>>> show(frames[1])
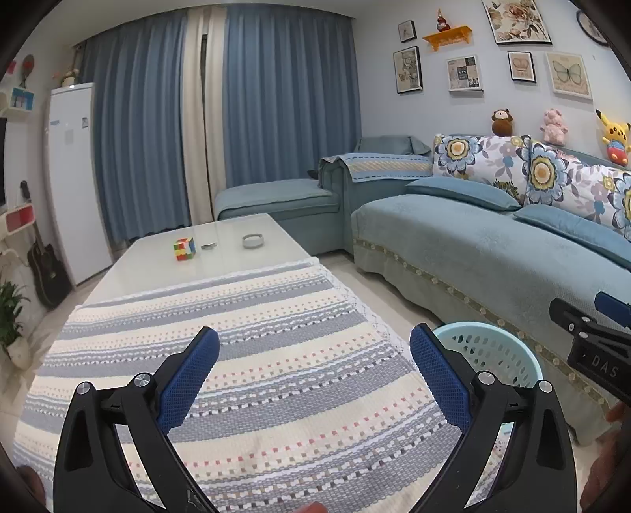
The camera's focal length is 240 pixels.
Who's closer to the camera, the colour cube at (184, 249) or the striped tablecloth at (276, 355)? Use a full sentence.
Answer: Comparing the colour cube at (184, 249) and the striped tablecloth at (276, 355), the smaller distance from the camera belongs to the striped tablecloth.
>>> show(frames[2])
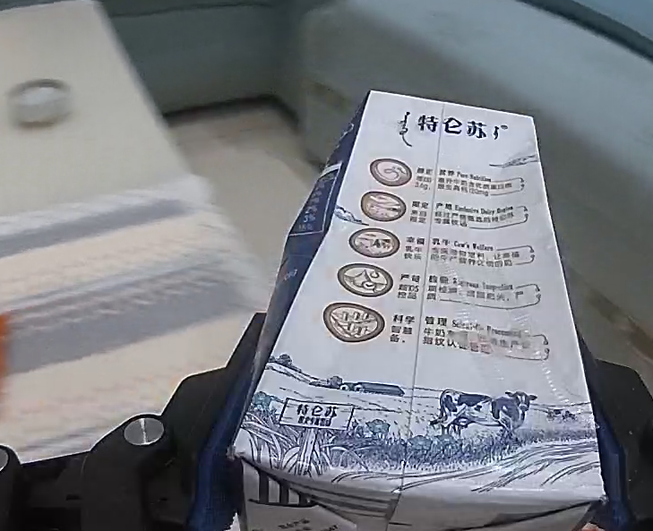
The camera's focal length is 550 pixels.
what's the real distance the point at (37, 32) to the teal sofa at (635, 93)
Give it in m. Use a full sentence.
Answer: In the real scene, the point at (37, 32) and the teal sofa at (635, 93) are separated by 0.934 meters, point to point.
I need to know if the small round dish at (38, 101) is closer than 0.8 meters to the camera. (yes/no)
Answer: Yes.
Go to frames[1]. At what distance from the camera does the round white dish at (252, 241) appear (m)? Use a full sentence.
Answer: Measured from the camera, the round white dish at (252, 241) is 0.720 meters away.
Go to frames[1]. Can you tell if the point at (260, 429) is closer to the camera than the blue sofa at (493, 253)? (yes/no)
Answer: Yes.
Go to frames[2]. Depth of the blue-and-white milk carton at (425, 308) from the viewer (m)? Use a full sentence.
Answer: The z-distance from the camera to the blue-and-white milk carton at (425, 308) is 0.096 meters.
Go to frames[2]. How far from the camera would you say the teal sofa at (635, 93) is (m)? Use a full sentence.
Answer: The teal sofa at (635, 93) has a depth from the camera of 0.708 meters.
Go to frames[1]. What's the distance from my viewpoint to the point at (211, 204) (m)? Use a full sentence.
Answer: The camera is separated from the point at (211, 204) by 2.042 meters.
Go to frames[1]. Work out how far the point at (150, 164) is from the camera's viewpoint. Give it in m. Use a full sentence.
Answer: The estimated depth of the point at (150, 164) from the camera is 1.650 meters.
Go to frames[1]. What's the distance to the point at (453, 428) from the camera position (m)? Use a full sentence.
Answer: The distance between the lens and the point at (453, 428) is 0.180 meters.
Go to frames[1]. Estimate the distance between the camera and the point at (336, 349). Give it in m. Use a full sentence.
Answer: The picture puts the point at (336, 349) at a depth of 0.320 meters.
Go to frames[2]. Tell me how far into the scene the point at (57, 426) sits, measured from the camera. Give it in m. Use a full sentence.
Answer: The point at (57, 426) has a depth from the camera of 0.283 meters.
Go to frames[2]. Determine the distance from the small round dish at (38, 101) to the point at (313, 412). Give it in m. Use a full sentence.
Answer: In the real scene, the small round dish at (38, 101) and the point at (313, 412) are separated by 0.565 meters, point to point.
